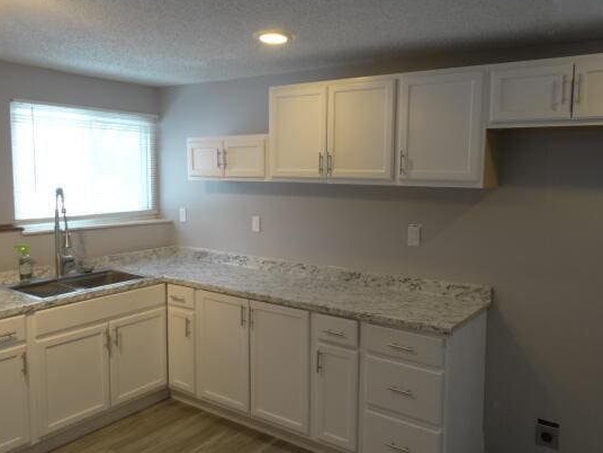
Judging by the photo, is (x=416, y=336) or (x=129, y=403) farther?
(x=129, y=403)

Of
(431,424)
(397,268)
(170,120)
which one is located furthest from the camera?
(170,120)

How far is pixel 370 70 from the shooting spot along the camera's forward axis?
3.12 m

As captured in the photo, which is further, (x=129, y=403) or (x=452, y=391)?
(x=129, y=403)

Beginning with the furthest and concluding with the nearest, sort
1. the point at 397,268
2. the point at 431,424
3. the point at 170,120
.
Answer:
the point at 170,120 > the point at 397,268 > the point at 431,424

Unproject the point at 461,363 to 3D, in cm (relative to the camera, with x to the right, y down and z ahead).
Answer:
(82, 70, 256)

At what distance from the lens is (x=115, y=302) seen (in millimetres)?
3190

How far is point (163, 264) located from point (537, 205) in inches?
106

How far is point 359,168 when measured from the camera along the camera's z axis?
2.87 m

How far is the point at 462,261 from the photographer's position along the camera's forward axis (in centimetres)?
287

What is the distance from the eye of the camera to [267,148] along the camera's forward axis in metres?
3.35

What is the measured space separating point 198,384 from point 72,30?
2237 millimetres

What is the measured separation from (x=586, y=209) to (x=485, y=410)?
1261mm

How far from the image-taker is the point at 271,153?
3.23m

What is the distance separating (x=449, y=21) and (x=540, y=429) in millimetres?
2165

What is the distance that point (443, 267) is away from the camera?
9.62ft

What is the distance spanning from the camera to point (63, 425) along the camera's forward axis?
2.98 metres

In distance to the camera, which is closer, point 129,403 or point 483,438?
point 483,438

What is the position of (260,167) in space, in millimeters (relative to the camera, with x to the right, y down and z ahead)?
(-275, -397, 3387)

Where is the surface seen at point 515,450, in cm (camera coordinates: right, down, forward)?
(120, 124, 278)

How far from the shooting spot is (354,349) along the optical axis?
105 inches

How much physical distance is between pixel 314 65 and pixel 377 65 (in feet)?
1.35

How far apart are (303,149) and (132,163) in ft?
5.82
